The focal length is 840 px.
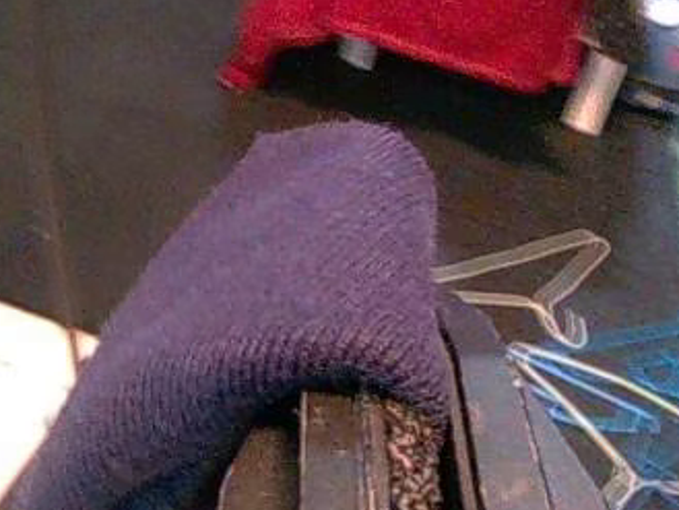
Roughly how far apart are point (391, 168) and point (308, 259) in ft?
0.076

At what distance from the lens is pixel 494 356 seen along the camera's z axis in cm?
9.0

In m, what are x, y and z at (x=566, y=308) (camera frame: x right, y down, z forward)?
(0.332, 0.077, 1.254)

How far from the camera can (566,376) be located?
1168 millimetres

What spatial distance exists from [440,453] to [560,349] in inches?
45.79

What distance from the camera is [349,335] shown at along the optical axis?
7.7 centimetres

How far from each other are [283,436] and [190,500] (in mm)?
18

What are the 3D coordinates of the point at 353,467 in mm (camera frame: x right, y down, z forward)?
(1, 18, 72)

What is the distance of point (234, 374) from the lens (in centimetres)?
7.7

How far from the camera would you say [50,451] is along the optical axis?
0.315 feet

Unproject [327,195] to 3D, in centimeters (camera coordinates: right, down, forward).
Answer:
(-0.1, -0.7, 9.6)

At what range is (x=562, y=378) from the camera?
3.820 ft

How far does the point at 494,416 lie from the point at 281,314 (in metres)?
0.022

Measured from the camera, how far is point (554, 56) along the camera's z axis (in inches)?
50.04

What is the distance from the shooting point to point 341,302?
0.080 metres

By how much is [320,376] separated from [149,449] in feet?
0.066

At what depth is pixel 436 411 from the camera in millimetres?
78
